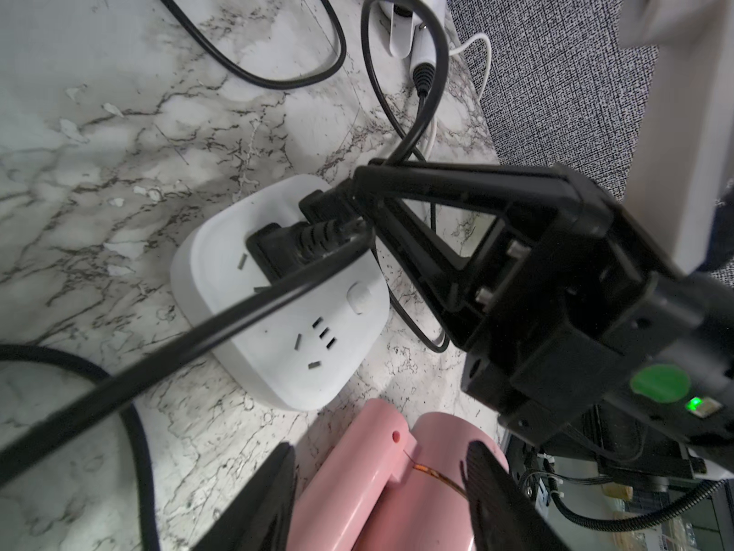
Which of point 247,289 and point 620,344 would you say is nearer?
point 620,344

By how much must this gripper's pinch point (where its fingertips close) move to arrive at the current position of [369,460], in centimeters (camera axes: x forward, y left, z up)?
(6.2, 0.1, -3.7)

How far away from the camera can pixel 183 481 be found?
0.125m

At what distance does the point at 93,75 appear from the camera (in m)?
0.130

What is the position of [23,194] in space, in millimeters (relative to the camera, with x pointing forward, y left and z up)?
(109, 117, 26)

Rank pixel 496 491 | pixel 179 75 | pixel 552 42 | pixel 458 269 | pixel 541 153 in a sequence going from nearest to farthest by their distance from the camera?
pixel 496 491 → pixel 458 269 → pixel 179 75 → pixel 552 42 → pixel 541 153

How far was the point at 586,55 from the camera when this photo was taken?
0.446 m

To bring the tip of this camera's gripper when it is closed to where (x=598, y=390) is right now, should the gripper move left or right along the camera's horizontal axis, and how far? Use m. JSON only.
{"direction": "right", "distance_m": 0.060}

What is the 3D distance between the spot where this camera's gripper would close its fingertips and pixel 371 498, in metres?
0.077

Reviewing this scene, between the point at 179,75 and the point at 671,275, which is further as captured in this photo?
the point at 179,75

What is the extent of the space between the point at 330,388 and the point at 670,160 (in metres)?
0.145

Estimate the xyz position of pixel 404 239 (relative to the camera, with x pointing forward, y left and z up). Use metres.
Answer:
(0.123, -0.016, 0.013)

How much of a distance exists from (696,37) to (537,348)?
0.080 meters

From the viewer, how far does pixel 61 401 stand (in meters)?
0.105

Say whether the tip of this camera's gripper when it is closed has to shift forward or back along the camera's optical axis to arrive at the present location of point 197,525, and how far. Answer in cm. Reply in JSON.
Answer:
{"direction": "back", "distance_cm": 3.2}

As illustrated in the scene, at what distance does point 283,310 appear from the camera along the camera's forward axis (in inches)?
5.46

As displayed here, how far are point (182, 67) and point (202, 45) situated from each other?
17 mm

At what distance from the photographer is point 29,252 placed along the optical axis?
107mm

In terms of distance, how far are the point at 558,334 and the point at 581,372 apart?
0.012m

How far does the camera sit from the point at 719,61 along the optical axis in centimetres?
6.6

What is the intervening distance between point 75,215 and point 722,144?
0.641 feet

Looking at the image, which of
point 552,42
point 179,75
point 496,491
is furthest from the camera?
point 552,42

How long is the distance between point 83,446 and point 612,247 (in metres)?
0.176

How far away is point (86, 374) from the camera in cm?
10.9

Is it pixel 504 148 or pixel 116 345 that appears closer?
pixel 116 345

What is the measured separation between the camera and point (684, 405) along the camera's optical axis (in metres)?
0.092

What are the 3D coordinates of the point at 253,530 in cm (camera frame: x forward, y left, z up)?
(6.4, 2.4, -5.0)
